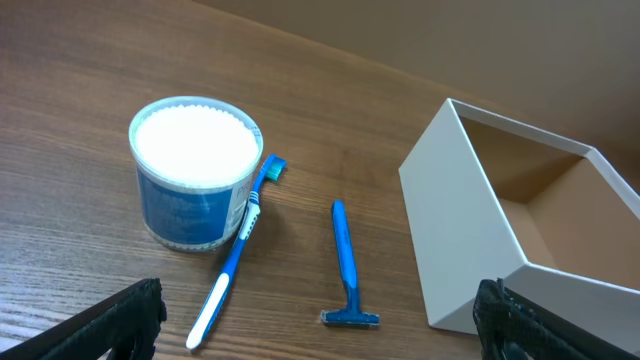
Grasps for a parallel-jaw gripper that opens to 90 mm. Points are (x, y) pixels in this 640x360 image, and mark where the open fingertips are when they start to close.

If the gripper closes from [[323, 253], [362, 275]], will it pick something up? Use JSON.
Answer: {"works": true}

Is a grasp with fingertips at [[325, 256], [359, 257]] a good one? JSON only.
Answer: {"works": true}

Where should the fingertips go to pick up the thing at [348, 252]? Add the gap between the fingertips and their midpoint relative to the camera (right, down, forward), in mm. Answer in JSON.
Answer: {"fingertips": [[323, 260], [361, 258]], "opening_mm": 36, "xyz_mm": [18, 65, 270]}

